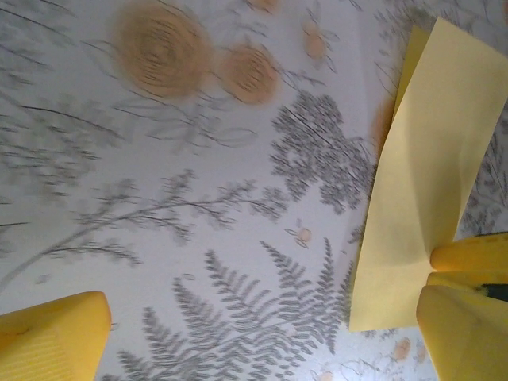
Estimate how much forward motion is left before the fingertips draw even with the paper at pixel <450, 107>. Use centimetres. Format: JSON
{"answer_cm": 16}
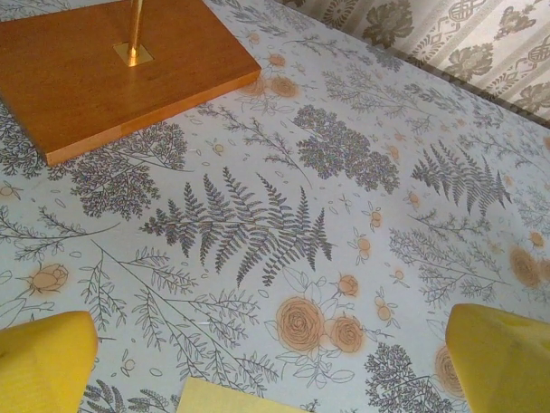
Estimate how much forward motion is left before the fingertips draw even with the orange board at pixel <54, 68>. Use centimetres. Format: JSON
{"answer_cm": 21}
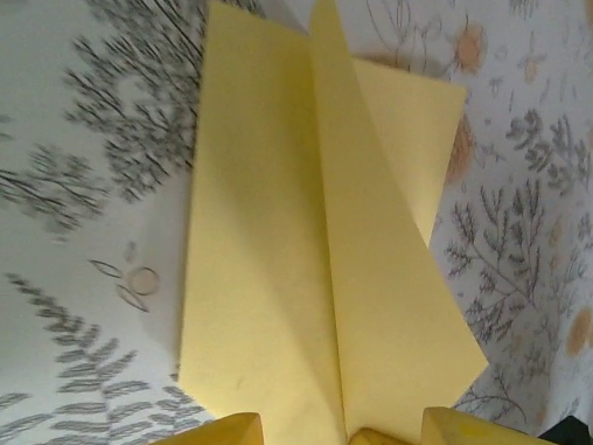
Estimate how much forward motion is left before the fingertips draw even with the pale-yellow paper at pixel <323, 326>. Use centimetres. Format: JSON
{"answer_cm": 6}
